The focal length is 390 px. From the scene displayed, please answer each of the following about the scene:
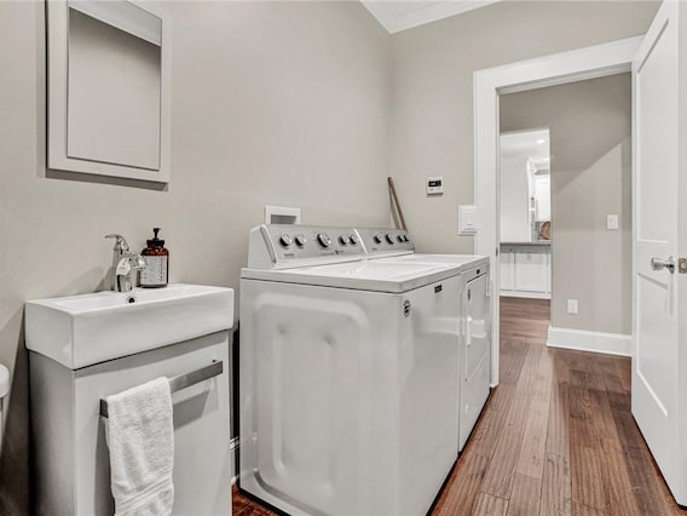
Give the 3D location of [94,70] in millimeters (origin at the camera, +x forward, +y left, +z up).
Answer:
(1167, 728, 548)

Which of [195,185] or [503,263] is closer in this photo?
[195,185]

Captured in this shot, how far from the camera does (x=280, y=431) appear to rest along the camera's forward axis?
4.53ft

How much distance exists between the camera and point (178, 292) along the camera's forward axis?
1243 mm

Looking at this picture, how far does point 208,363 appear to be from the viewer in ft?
3.95

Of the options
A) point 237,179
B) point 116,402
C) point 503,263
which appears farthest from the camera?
point 503,263

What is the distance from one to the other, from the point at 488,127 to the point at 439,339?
5.49ft

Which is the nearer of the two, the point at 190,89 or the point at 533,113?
the point at 190,89

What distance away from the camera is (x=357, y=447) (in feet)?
3.91

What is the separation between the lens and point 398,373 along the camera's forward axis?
3.66ft

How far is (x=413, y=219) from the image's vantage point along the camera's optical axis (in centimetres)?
283

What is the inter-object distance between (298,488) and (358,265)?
0.84m

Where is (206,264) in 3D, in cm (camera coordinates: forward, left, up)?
(152, 53, -3)

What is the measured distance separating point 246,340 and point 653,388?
1.75 metres

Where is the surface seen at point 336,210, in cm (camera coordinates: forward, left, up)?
(231, 4, 28)

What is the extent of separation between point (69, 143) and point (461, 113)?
7.40 feet

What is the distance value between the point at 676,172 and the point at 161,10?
190 centimetres

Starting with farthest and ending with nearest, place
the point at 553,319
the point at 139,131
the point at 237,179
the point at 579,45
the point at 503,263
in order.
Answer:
the point at 503,263 > the point at 553,319 > the point at 579,45 > the point at 237,179 > the point at 139,131

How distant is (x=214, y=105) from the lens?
5.08 ft

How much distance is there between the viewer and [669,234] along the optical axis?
1.49 m

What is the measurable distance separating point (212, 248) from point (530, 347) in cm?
296

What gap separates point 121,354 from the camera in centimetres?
96

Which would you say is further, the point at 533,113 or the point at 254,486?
the point at 533,113
